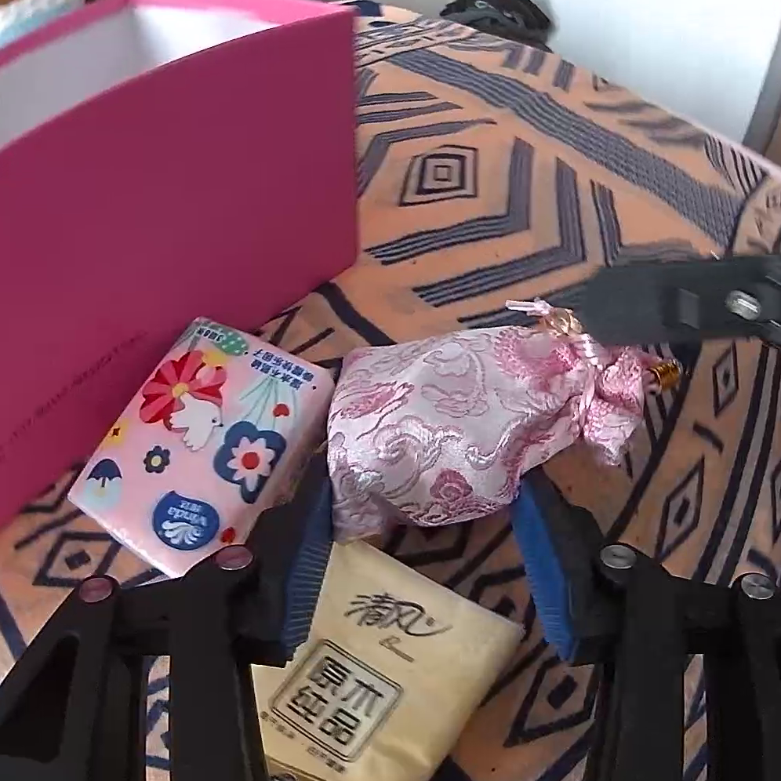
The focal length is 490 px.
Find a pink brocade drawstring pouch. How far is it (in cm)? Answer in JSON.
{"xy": [440, 426], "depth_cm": 10.8}
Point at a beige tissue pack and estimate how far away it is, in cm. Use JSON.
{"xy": [377, 677], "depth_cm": 9.1}
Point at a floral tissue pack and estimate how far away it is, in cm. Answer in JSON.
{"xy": [197, 442], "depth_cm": 12.2}
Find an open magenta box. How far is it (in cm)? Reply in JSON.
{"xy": [95, 262], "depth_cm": 11.2}
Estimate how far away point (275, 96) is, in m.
0.127
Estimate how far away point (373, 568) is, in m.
0.109
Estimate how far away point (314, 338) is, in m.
0.180
